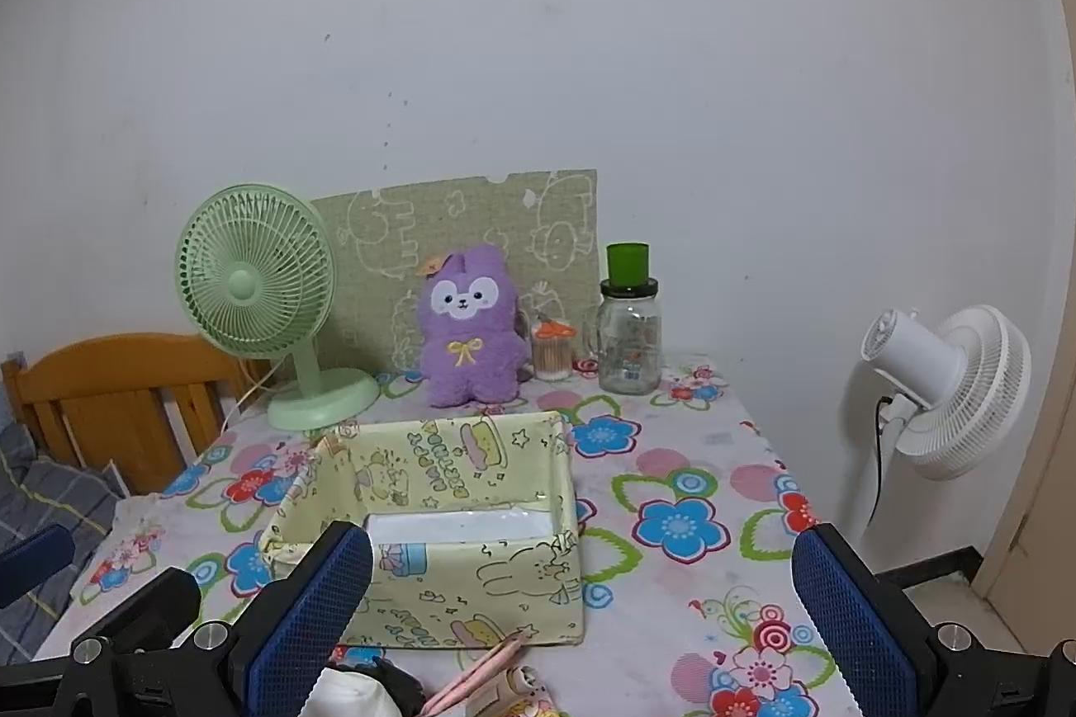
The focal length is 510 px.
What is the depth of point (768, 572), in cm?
34.8
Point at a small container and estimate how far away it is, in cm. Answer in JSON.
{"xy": [623, 332], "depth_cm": 62.0}
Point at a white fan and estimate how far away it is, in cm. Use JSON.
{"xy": [963, 373], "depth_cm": 59.3}
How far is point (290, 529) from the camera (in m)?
0.286
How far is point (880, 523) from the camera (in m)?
0.991
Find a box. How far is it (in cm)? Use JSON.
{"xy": [462, 503], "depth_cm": 41.3}
